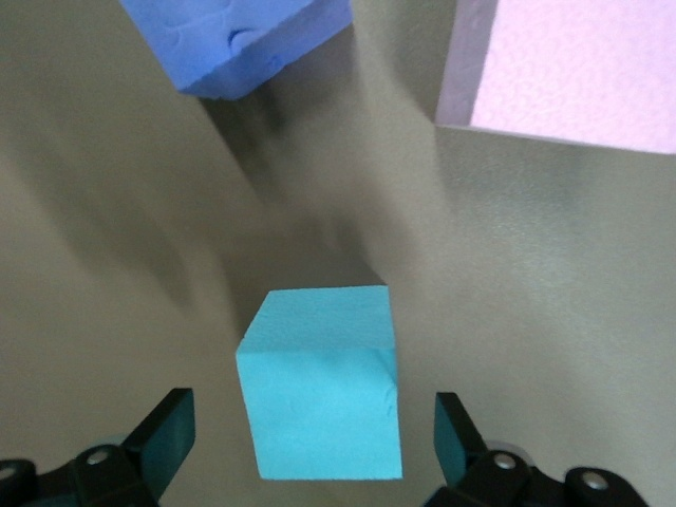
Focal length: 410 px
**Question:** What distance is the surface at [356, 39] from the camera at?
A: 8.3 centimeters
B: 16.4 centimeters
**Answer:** B

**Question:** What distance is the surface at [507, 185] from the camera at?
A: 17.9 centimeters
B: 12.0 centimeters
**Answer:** A

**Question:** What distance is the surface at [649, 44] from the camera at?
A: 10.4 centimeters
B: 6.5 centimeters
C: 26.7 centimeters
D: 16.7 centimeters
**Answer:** A

